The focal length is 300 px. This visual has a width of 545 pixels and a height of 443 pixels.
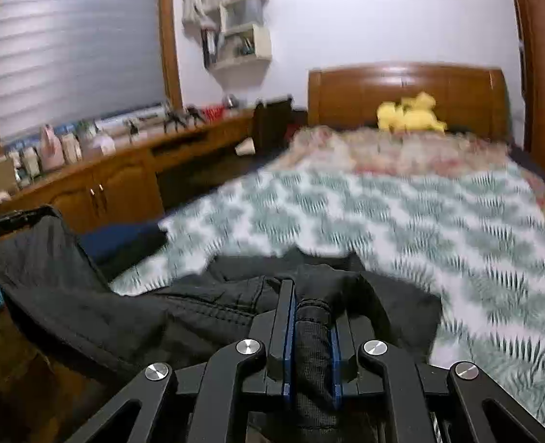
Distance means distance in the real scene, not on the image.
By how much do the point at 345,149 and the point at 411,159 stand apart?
1.318ft

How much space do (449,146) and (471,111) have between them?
0.457 meters

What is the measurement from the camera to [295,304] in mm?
102

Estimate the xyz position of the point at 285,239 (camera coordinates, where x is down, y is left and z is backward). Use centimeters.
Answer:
(4.6, -3.4, -76.4)

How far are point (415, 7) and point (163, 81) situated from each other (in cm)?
194.3

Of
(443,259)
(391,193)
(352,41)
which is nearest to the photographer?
(443,259)

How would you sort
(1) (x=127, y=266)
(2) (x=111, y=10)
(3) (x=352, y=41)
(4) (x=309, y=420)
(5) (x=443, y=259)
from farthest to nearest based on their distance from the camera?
(3) (x=352, y=41), (2) (x=111, y=10), (1) (x=127, y=266), (5) (x=443, y=259), (4) (x=309, y=420)

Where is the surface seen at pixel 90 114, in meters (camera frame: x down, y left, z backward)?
(-0.647, 1.170, -1.538)

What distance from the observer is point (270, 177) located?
1.277 m

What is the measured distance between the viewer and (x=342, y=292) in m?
0.105

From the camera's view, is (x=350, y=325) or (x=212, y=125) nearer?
(x=350, y=325)

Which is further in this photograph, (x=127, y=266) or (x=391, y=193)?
(x=391, y=193)

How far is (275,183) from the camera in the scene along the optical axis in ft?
3.959

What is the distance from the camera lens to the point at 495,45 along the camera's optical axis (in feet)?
4.423

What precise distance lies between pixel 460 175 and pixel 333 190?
53.5 cm

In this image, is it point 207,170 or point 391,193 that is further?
point 207,170

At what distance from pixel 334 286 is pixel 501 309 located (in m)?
0.475

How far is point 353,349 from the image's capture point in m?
0.078

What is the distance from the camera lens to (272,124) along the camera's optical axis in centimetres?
183.9

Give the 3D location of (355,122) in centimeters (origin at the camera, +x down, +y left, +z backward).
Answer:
(-70.9, -58.0, -198.2)

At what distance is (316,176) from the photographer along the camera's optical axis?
4.055ft

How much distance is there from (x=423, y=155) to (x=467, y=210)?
0.778 meters

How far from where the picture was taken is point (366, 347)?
0.076 metres
